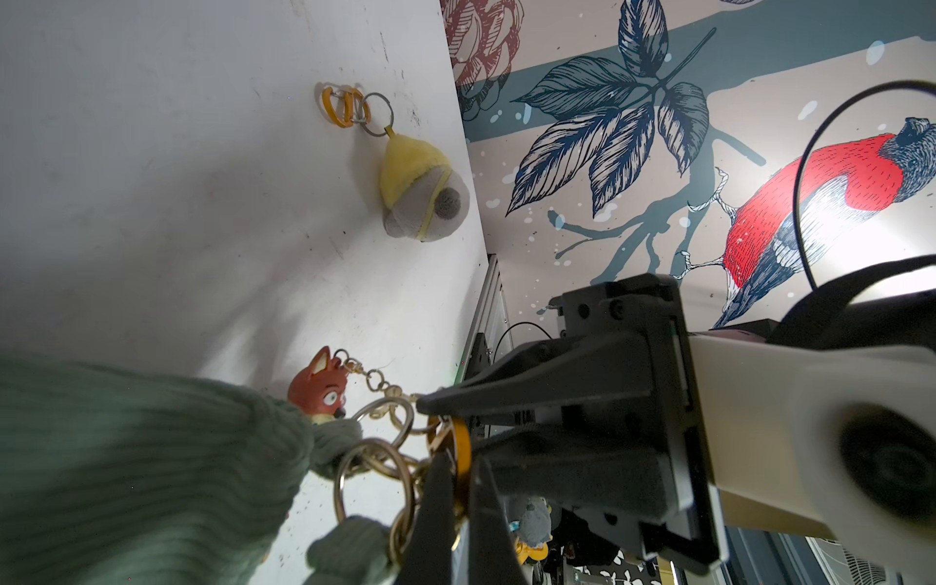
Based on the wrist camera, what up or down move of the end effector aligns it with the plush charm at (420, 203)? Offset is 0.029 m up.
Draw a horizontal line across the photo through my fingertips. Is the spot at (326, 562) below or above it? The spot at (326, 562) appears below the fingertips in the photo.
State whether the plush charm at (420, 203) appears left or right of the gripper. The answer is left.
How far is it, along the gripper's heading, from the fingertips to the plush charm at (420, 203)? Around 0.184 m forward.
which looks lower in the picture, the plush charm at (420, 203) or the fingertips In the picture, the fingertips appear lower than the plush charm at (420, 203).
